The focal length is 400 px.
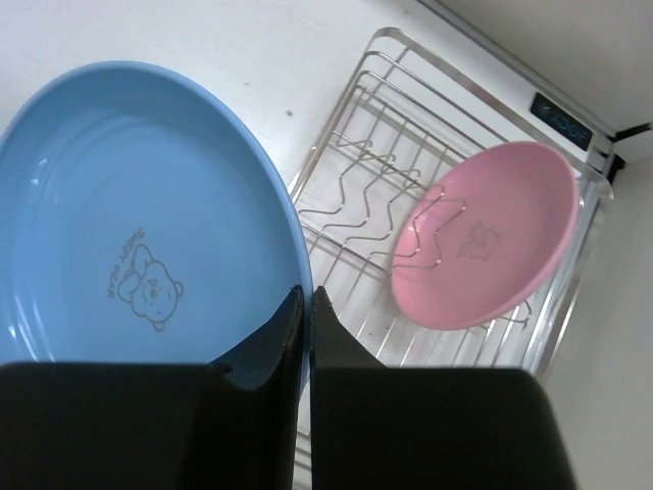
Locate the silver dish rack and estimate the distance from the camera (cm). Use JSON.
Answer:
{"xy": [357, 173], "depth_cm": 46.1}

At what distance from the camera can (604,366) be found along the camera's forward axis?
50.3cm

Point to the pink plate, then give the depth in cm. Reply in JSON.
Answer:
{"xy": [487, 233], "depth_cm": 38.0}

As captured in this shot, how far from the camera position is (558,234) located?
0.967 ft

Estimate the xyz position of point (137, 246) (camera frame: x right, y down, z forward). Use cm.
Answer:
(-9.3, -0.2, 19.4)

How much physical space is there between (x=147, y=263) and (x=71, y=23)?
0.349 meters

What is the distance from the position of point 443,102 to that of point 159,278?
425mm

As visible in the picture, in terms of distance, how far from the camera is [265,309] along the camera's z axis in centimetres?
17.1

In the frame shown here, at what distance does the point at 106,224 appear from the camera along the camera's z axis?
0.198 m

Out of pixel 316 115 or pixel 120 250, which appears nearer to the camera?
pixel 120 250

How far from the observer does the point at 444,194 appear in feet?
1.435

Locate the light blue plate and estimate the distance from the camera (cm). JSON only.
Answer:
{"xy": [133, 235], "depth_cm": 19.4}

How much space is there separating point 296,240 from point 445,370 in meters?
0.125

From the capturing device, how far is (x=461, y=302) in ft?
1.141

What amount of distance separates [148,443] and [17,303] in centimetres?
23.0

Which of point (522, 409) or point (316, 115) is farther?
point (316, 115)

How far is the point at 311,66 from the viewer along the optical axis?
1.495 ft

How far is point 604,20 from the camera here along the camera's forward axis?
44.6cm

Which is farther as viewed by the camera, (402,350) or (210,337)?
(402,350)

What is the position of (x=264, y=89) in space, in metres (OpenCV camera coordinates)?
(-0.069, -0.179, 0.440)
